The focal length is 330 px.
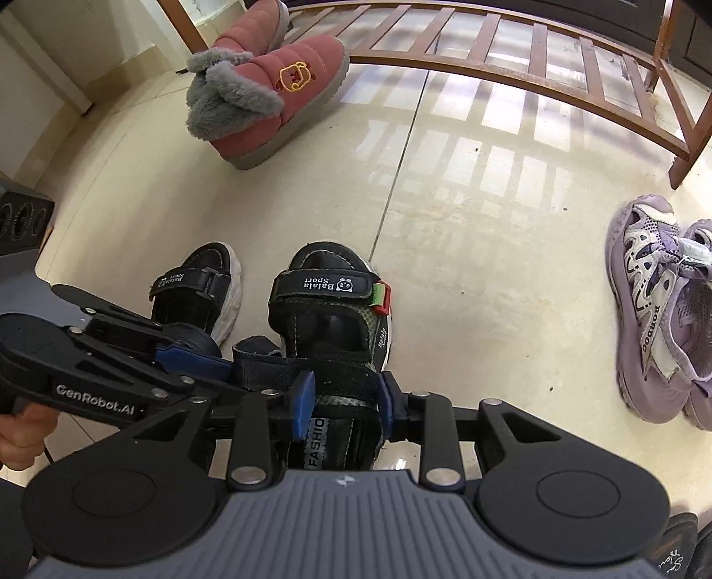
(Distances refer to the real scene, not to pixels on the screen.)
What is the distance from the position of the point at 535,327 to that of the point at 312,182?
0.25 m

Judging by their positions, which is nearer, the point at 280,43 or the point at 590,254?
the point at 590,254

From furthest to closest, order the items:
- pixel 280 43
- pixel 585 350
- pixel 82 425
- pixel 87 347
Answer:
pixel 280 43
pixel 82 425
pixel 585 350
pixel 87 347

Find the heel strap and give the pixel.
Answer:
(347, 382)

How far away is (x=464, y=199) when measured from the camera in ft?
0.89

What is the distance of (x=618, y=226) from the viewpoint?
0.21 meters

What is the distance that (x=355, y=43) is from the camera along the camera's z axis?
40.4 cm

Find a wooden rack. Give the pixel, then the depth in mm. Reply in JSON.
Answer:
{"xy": [512, 58], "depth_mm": 331}

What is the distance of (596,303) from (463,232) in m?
0.13

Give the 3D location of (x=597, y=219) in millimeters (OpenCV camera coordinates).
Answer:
(226, -75, 234)

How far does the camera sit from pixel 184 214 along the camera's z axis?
1.161 ft

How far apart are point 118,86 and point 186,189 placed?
2.515 feet

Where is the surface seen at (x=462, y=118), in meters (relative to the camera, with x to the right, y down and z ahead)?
(0.121, -0.198, 0.305)

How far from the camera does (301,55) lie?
27.5 cm

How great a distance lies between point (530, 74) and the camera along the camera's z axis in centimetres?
24.6

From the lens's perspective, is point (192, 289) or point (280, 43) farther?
point (280, 43)

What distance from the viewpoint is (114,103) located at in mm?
656

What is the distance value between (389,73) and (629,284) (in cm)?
37.3

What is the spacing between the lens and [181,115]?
0.46 meters
